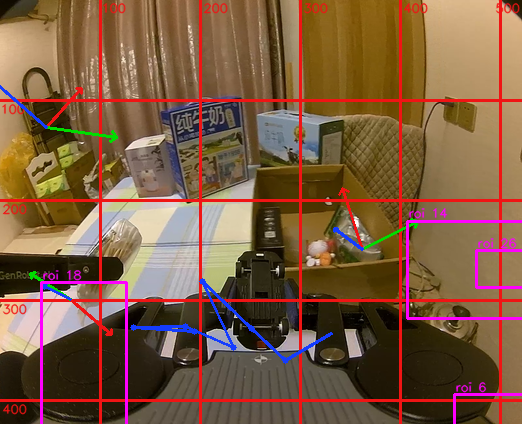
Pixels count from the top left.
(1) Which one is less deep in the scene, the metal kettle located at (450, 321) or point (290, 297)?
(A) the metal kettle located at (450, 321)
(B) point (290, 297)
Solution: B
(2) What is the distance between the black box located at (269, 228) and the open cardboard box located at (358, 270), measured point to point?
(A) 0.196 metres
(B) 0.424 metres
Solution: A
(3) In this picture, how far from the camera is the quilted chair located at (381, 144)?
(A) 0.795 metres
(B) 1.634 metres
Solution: A
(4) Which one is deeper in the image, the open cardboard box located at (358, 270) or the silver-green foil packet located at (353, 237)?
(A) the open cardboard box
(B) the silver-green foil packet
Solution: B
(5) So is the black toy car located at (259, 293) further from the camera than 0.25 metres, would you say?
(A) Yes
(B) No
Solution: B
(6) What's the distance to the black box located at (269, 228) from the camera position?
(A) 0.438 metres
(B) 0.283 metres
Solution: A
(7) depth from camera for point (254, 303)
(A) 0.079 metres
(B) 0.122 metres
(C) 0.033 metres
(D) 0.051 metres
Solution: B
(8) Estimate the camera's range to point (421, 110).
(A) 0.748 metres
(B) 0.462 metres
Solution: A
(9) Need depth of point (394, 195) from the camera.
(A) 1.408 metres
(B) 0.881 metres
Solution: B
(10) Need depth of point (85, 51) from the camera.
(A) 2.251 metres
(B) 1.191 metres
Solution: B
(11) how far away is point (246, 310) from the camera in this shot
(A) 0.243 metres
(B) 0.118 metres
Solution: B
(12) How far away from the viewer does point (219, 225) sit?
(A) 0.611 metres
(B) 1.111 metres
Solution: A
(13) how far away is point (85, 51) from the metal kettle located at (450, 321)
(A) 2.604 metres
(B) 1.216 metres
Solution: A
